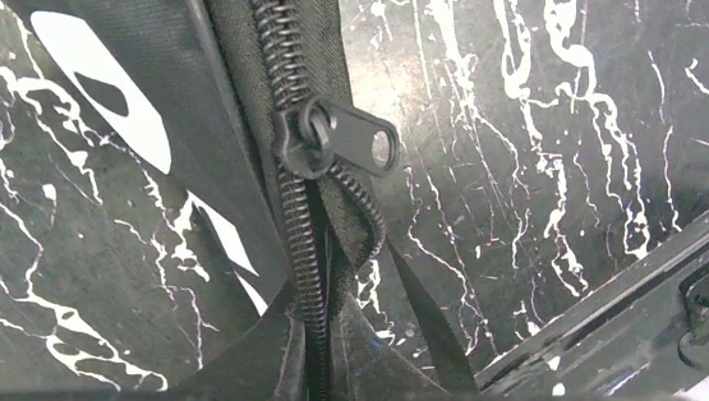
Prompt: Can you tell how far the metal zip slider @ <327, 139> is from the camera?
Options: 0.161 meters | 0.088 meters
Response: 0.088 meters

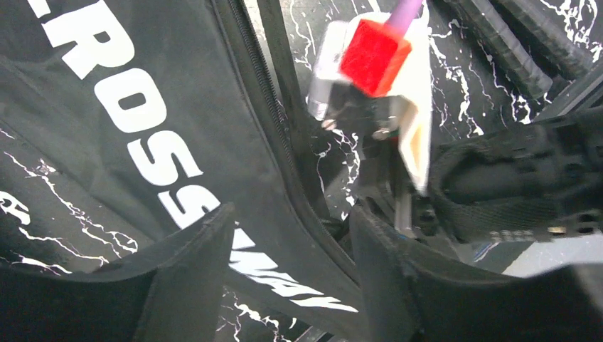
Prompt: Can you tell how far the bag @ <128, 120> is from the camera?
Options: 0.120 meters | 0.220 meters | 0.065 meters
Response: 0.220 meters

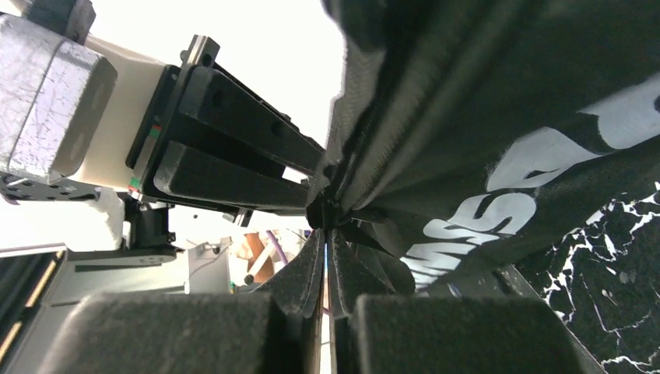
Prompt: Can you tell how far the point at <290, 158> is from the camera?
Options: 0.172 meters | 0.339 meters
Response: 0.172 meters

